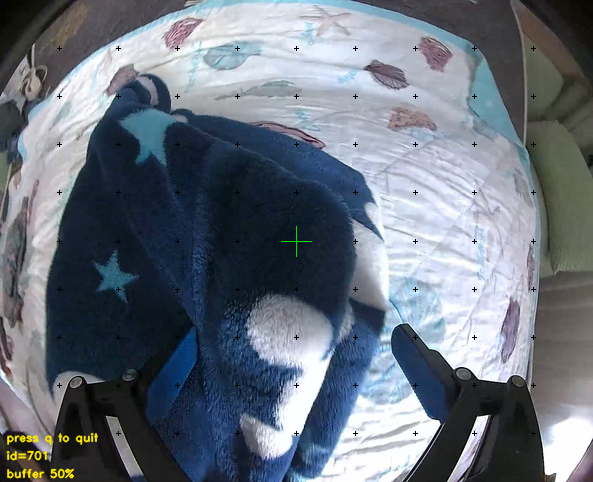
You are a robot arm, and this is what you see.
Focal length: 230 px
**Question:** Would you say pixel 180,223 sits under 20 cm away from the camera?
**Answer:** yes

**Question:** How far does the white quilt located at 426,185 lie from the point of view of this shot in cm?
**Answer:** 24.3

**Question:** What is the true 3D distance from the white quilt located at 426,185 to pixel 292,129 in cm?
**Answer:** 17.9

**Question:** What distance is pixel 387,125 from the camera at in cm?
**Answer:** 27.5

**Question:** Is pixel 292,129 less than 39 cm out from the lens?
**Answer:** yes

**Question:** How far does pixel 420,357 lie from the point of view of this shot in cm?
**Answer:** 7.9

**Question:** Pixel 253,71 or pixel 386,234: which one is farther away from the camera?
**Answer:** pixel 253,71

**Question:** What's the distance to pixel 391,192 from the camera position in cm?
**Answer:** 22.9

